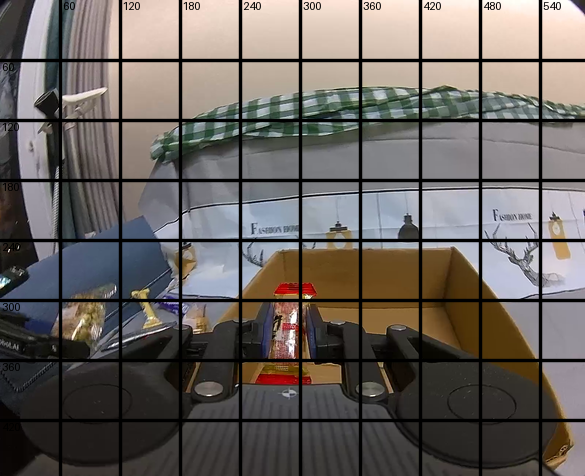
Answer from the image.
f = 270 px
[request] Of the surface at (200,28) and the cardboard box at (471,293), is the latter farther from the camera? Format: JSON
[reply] {"result": false}
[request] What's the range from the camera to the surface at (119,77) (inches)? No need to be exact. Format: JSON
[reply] {"result_in": 34}
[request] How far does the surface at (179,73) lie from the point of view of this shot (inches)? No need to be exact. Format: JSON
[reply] {"result_in": 32}
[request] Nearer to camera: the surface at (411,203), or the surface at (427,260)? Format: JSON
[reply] {"result": "surface at (427,260)"}
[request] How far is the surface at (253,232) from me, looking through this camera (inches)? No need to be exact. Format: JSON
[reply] {"result_in": 27}
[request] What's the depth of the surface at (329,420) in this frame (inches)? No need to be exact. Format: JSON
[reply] {"result_in": 2}
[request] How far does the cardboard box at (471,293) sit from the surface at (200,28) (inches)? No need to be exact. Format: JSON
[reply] {"result_in": 44}
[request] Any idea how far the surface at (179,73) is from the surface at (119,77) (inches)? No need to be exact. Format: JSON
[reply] {"result_in": 14}
